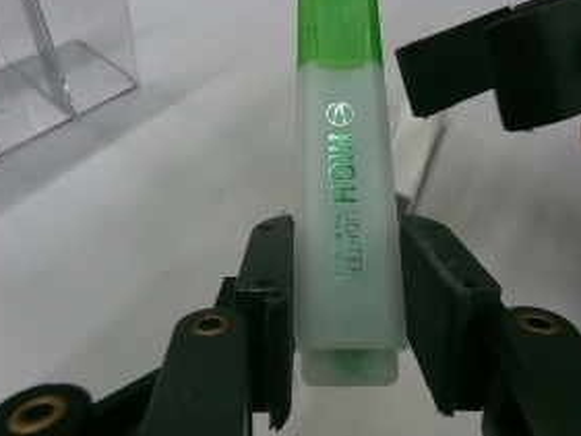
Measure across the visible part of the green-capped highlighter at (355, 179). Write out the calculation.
Physical size ≈ 1.9 cm
Edges: (298, 179), (393, 179)
Size in pixels = 393 - 298 = 95 px
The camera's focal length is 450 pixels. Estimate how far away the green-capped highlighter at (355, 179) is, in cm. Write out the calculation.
Distance from the camera = focal length · physical size / size in pixels = 450 · 1.9 / 95 = 9.0 cm
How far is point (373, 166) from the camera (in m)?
0.091
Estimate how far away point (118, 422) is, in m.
0.064
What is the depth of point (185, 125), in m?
0.235
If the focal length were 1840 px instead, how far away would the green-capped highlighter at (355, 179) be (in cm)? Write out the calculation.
Distance from the camera = focal length · physical size / size in pixels = 1840 · 1.9 / 95 = 36.8 cm
